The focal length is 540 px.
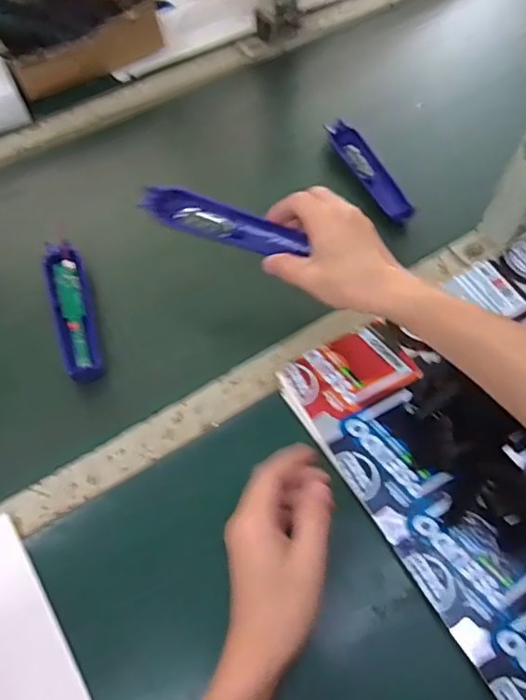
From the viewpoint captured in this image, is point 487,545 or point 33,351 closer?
point 487,545

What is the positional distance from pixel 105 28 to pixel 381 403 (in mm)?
590

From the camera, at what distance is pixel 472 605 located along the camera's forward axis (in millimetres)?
403

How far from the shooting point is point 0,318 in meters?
0.604

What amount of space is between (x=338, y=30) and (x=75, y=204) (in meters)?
0.476

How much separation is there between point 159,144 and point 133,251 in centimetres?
15.5

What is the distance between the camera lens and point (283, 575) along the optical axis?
0.362 meters

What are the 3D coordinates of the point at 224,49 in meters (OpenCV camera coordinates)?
(-0.054, -0.424, 0.756)

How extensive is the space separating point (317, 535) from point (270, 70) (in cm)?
68.5

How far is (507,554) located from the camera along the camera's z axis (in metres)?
0.423

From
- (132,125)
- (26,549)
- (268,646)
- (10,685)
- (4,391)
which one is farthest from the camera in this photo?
(132,125)

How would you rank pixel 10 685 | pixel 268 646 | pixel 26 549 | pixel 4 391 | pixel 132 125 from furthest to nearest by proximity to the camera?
pixel 132 125
pixel 4 391
pixel 26 549
pixel 10 685
pixel 268 646

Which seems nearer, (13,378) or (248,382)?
(248,382)

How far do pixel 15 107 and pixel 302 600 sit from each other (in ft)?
2.173

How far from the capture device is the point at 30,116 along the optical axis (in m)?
0.688

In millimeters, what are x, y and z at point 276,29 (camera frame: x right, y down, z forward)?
(19, -450, 752)

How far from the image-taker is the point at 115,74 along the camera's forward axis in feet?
2.369

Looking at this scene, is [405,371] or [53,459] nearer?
[405,371]

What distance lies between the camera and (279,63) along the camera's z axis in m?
0.803

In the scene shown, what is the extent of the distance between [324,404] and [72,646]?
0.278 metres

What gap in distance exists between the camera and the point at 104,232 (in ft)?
2.358

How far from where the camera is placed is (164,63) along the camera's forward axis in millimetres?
741

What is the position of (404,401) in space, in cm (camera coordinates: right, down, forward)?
(12.8, 4.7, 48.5)
